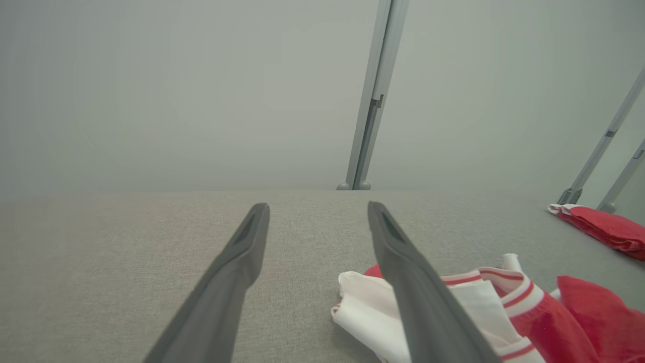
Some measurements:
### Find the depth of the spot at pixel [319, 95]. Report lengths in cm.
The camera is 61.0 centimeters from the spot at pixel [319, 95].

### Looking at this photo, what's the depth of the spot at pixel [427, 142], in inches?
Estimated at 29.5 inches.

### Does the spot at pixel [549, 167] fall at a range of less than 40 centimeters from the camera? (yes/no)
No

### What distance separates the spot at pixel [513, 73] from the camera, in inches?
27.3 inches from the camera.

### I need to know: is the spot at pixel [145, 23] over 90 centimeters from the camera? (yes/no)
No

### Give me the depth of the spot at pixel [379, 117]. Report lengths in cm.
Looks like 68.8 centimeters.

